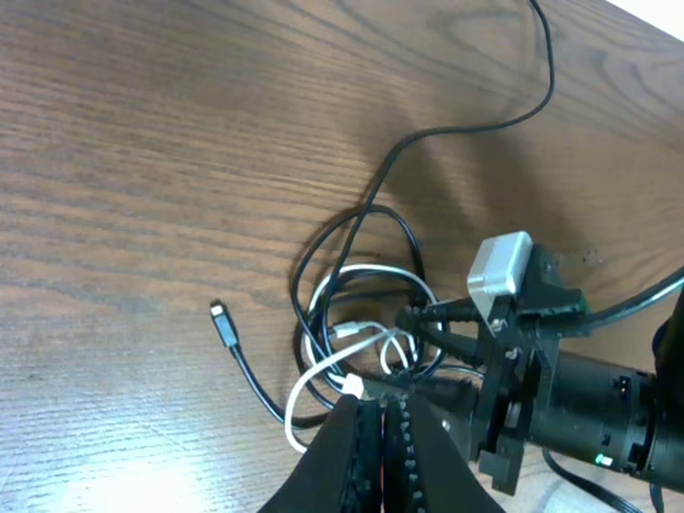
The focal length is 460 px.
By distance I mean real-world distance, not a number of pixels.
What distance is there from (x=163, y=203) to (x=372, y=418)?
247 millimetres

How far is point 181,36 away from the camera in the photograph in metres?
0.303

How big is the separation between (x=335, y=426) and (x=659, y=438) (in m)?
0.212

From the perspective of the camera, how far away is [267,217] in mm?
323

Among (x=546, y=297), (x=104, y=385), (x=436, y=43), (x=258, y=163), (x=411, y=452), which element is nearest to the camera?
(x=411, y=452)

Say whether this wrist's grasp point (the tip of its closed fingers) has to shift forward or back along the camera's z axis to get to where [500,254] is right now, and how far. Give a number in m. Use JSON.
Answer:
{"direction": "forward", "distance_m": 0.122}

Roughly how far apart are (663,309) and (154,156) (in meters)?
0.586

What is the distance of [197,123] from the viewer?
305mm

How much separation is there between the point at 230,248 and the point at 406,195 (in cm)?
14.8

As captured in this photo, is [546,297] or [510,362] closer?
[546,297]

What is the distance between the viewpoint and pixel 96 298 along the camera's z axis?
0.908ft

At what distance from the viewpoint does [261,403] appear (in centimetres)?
31.6

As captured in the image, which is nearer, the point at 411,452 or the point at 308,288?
the point at 411,452

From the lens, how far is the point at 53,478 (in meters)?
0.264

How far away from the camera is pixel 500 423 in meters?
0.232

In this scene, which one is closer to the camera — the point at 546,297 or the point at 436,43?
the point at 546,297

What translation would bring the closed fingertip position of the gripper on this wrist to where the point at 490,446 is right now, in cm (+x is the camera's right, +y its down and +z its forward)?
(6.9, 6.4, 13.7)

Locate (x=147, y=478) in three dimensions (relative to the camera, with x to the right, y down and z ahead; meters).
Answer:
(-0.115, 0.132, 0.284)

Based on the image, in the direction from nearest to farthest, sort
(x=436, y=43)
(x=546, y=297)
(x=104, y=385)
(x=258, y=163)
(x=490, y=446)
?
(x=546, y=297) → (x=490, y=446) → (x=104, y=385) → (x=258, y=163) → (x=436, y=43)

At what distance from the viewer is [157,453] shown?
0.287m

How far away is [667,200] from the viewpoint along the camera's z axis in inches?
21.89

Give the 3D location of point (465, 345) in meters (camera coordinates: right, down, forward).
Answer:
(0.085, 0.061, 0.310)

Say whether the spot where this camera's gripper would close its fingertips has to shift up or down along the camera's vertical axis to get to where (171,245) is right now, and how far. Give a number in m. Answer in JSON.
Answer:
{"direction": "up", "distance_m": 0.040}

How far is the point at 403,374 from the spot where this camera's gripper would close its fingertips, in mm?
276

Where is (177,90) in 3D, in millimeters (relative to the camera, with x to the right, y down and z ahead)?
(-103, -105, 300)

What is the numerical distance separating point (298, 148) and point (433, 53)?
6.25 inches

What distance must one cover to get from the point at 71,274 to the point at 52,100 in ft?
0.320
